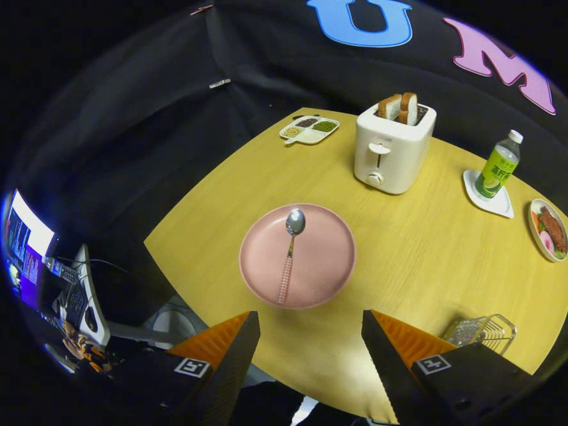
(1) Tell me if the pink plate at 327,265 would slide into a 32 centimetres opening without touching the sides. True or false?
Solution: True
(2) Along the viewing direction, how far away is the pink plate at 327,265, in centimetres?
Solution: 34.3 centimetres, roughly.
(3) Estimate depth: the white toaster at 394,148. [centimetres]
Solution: I'd say 30.2 centimetres.
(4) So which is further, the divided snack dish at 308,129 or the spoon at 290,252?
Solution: Looks like the divided snack dish.
